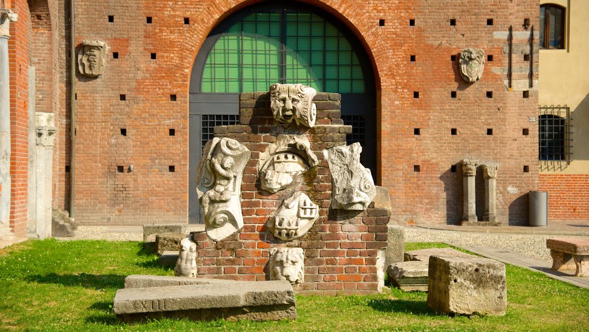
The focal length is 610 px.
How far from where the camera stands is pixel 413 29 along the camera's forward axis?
16.6 m

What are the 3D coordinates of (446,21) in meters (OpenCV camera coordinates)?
(4.17, -3.98, 16.73)

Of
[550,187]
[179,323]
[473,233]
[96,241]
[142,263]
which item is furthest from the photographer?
[550,187]

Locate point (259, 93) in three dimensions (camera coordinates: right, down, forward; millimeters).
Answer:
(-385, -786, 6625)

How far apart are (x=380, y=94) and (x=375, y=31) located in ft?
5.66

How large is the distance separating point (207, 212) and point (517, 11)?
13618 millimetres

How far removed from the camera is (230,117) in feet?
55.4

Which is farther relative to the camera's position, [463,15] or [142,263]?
[463,15]

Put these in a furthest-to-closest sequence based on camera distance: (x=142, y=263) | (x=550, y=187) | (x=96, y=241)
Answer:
(x=550, y=187) → (x=96, y=241) → (x=142, y=263)

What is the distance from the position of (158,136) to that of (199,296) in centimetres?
1163

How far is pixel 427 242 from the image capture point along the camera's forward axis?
1189 centimetres

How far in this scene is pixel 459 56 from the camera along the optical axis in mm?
16672

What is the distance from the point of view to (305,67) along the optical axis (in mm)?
17156

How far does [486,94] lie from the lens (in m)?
16.8

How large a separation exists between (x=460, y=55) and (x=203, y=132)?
24.1 ft

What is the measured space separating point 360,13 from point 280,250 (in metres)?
11.6

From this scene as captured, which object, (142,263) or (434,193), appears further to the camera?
(434,193)

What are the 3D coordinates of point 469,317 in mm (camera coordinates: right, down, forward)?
(1551, 1341, 5406)

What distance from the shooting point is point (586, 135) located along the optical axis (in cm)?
1820

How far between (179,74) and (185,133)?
5.18 ft

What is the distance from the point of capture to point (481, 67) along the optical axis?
16.7 metres

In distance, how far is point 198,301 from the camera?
4.96m
